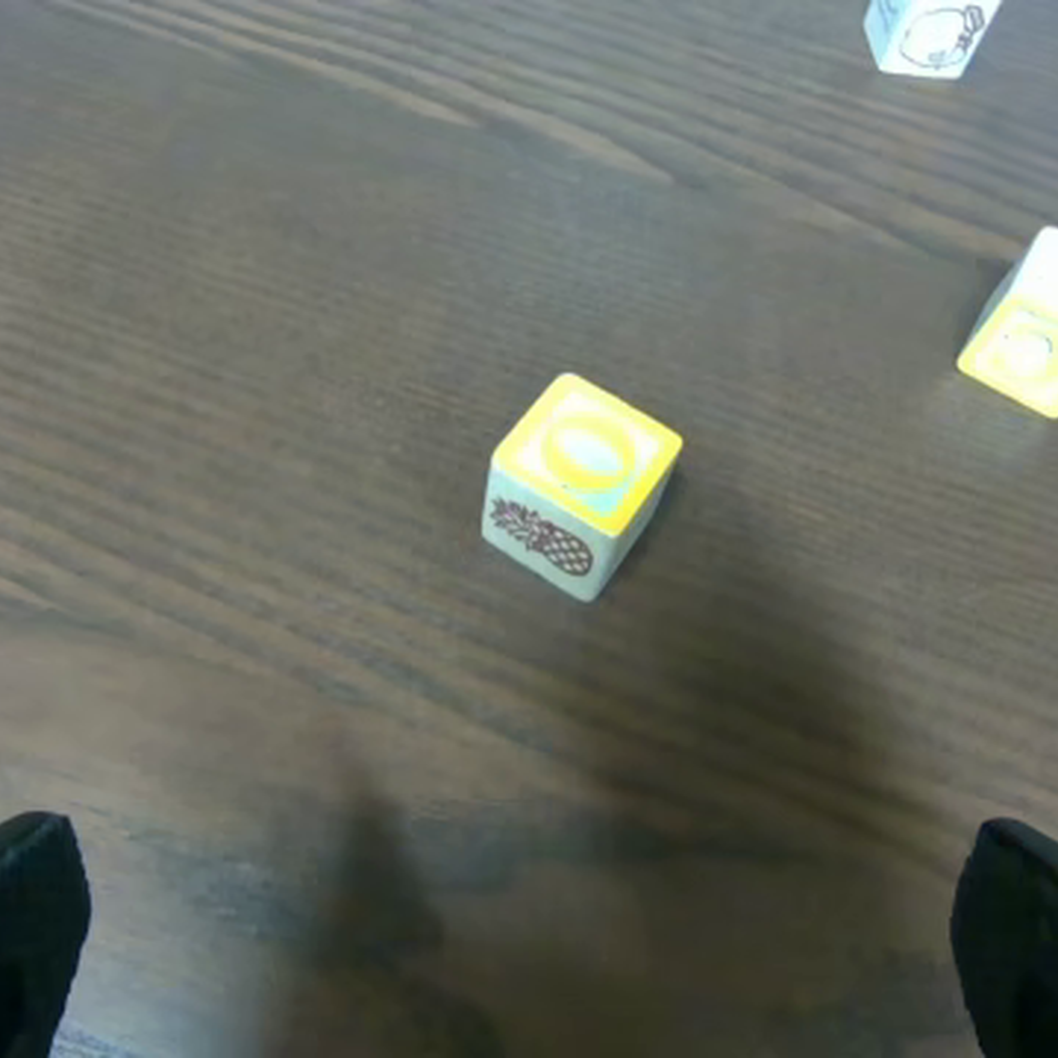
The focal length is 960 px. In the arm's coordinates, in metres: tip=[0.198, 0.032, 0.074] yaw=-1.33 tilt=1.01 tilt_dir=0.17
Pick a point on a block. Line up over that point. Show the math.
Block: pixel (586, 454)
Where the gripper would land: (453, 973)
Error right in the image ≈ 0.021 m
Error up in the image ≈ 0.092 m
Image right, in the arm's axes = (cos(yaw), sin(yaw)) = (cos(-1.33), sin(-1.33)) = (0.238, -0.971)
Image up, in the arm's axes = (-sin(yaw), cos(yaw)) = (0.971, 0.238)
Move = error right × image right + error up × image up = 0.021 × (0.238, -0.971) + 0.092 × (0.971, 0.238) = (0.094, 0.002) m
Goal = tip + move = (0.198, 0.032) + (0.094, 0.002) = (0.292, 0.034) m
Distance to move = √(0.094² + 0.002²) = 0.094 m
Lined up before the move (within 0.02 m)? 0.094 ≥ 0.02, so no
